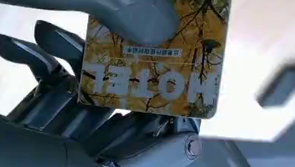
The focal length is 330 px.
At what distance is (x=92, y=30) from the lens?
12.7 centimetres

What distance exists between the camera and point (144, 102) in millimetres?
122

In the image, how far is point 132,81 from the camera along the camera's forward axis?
0.123m

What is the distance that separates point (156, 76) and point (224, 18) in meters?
0.032

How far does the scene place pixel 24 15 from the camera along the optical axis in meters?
0.216

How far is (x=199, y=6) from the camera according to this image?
114 millimetres

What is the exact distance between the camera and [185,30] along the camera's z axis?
0.381ft

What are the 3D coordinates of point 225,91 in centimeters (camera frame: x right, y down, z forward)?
(9.9, 1.0, 41.2)

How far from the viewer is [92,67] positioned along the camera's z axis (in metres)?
0.128

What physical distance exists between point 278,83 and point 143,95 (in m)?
0.361

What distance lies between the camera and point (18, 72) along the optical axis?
0.810 ft

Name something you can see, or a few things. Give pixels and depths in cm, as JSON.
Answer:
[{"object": "card", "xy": [194, 19], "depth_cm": 11.5}]

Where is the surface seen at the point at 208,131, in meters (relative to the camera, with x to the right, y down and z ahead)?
(0.090, 0.069, 0.480)
